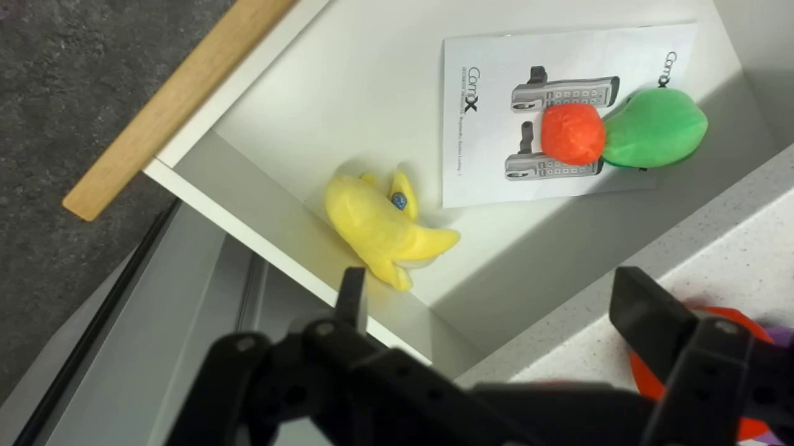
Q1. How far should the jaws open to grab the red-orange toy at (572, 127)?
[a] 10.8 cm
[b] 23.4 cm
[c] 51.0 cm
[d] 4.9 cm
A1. d

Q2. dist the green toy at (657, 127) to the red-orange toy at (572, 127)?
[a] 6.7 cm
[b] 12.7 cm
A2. a

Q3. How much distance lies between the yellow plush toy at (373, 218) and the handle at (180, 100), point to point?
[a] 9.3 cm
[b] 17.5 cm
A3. b

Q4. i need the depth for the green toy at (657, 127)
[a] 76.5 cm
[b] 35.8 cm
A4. b

